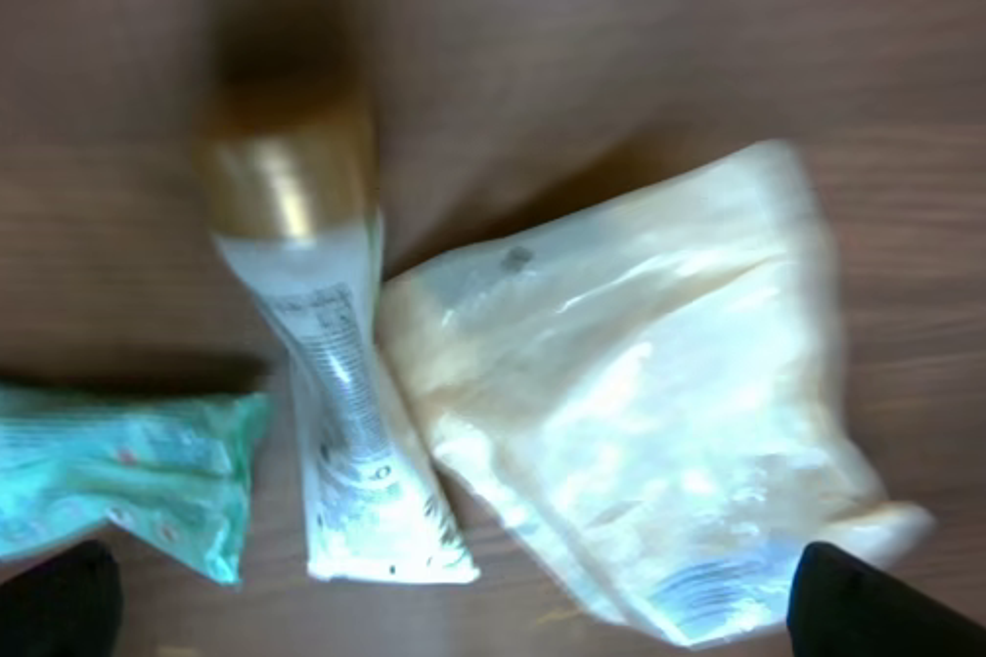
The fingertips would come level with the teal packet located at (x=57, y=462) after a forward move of 11.6 cm.
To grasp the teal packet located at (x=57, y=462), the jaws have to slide left.
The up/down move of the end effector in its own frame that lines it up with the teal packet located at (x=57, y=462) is 6.3 cm down.
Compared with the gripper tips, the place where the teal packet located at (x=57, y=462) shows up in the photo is higher.
